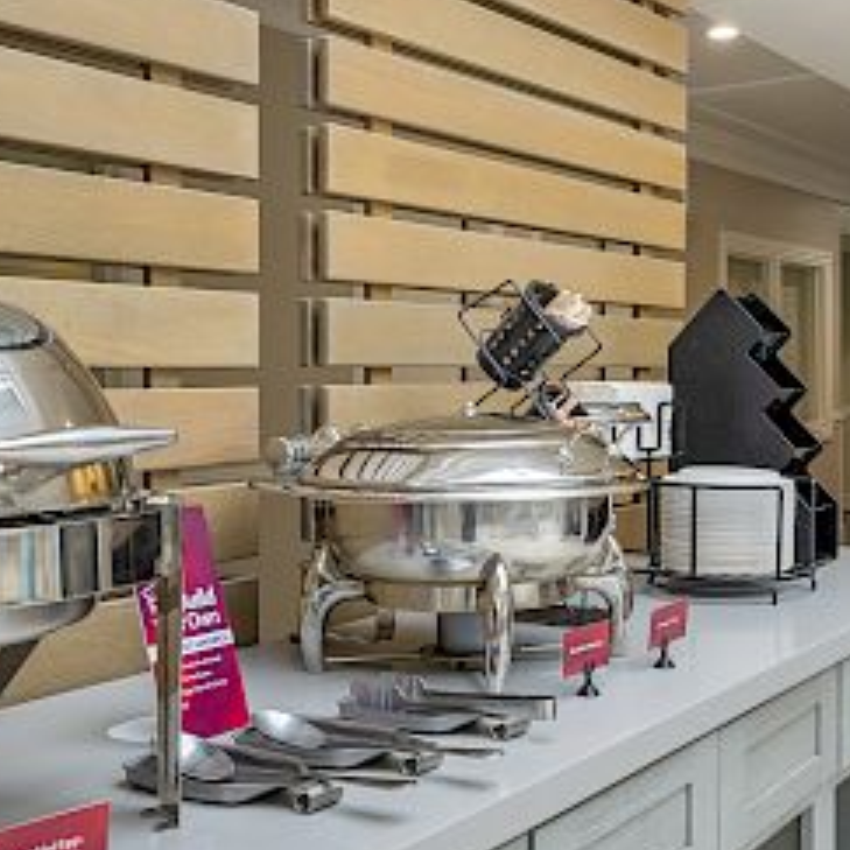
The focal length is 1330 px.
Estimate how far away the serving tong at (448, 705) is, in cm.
141.5
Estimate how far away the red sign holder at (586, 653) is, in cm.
156.9
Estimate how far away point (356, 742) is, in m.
1.303
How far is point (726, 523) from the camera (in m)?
2.279
